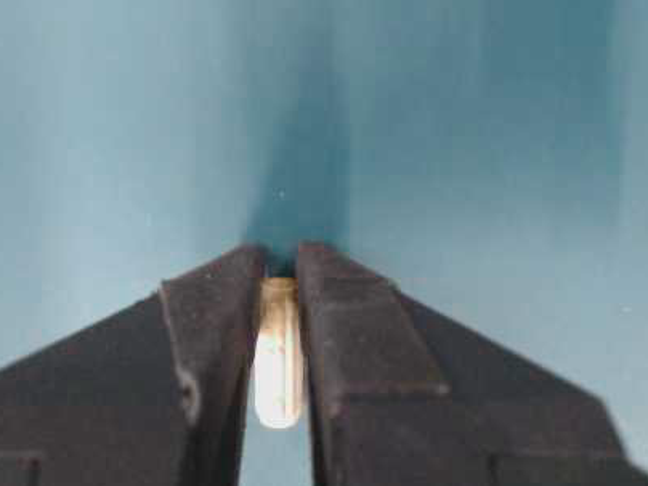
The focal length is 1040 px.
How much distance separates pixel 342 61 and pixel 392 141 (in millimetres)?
15

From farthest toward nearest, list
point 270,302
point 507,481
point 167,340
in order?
point 270,302, point 167,340, point 507,481

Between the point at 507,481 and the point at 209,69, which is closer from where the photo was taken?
the point at 507,481

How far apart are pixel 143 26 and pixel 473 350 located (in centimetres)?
8.5

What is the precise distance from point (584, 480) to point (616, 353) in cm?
10.1

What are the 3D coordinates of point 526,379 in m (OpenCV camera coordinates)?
(0.018, 0.012, 0.095)

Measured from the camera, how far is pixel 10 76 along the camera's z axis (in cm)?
16.5

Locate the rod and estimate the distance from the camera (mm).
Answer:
(278, 361), 165 mm

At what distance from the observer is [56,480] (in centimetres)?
7.9

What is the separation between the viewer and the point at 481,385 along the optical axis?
0.094 m

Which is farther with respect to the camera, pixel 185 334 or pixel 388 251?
pixel 388 251

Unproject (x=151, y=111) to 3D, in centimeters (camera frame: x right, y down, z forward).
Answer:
(-2.8, -2.1, 16.6)

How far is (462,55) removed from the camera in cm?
16.2

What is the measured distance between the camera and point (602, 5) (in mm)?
159

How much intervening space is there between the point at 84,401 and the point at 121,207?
8.5 cm

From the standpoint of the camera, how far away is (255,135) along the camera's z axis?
0.167m

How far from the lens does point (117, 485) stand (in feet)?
0.259

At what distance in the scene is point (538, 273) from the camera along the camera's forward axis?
173 millimetres
